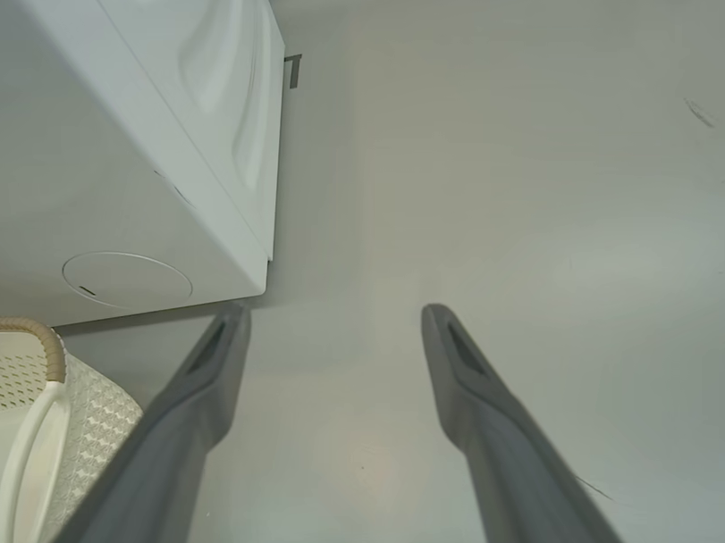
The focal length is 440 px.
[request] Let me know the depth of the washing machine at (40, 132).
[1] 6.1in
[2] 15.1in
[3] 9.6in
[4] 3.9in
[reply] 3
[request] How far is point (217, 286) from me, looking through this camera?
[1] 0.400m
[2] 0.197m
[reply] 1
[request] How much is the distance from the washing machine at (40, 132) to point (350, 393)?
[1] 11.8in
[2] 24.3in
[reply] 1
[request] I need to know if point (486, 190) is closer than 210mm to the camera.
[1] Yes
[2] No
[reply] 2
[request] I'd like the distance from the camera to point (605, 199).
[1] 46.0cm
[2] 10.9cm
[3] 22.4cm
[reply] 1
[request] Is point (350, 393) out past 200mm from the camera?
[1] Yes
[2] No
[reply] 1
